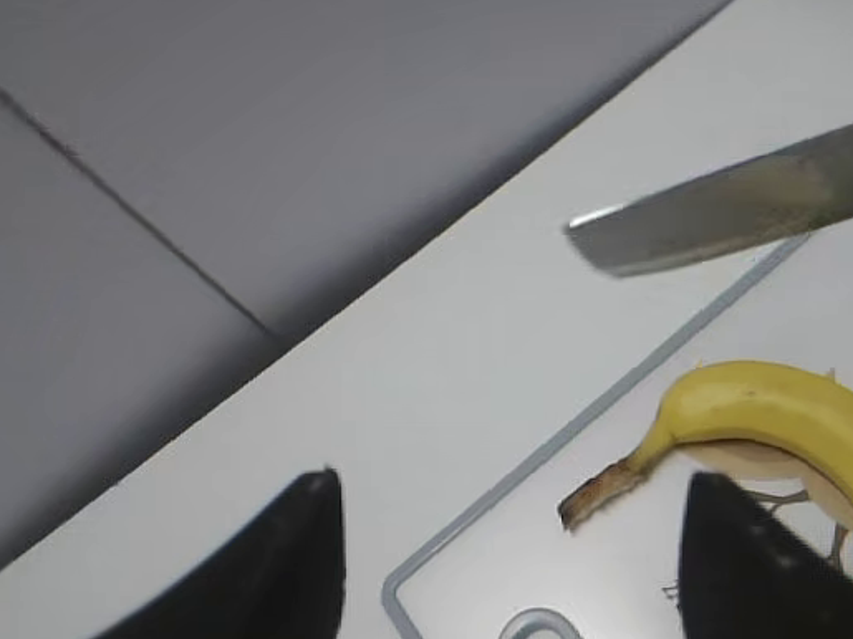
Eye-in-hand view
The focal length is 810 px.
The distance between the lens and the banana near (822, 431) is 13.8 in.
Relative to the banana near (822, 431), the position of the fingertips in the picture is lower.
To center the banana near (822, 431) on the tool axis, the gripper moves 5.4 in right and 3.8 in down.
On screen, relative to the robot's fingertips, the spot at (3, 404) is higher.
